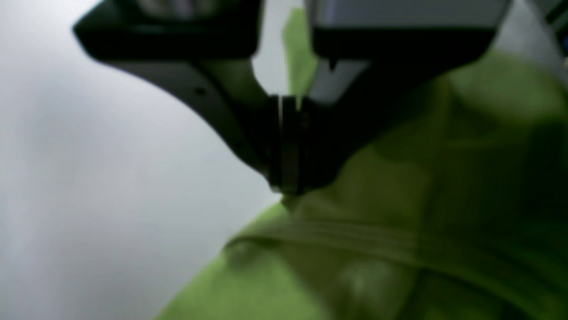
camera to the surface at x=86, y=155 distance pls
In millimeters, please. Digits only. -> 130
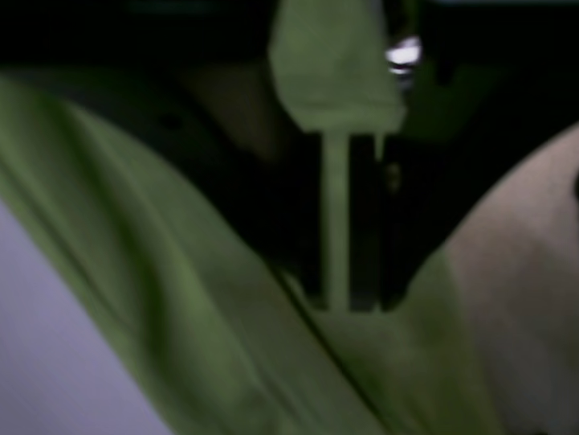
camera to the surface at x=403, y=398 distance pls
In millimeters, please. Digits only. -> 216
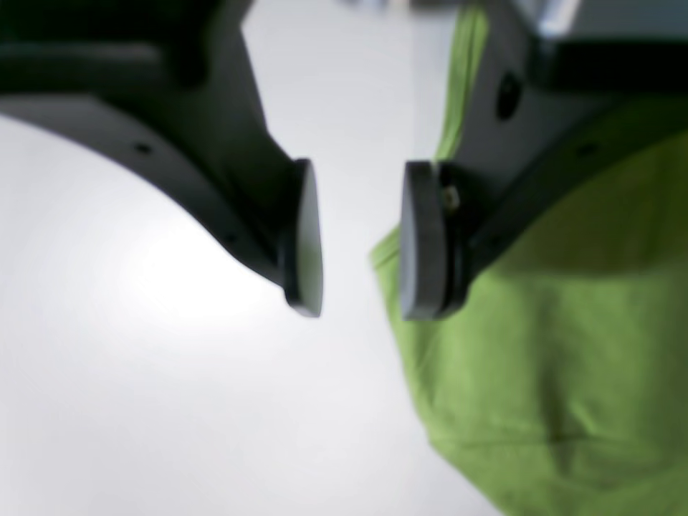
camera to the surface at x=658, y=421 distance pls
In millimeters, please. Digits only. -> 152
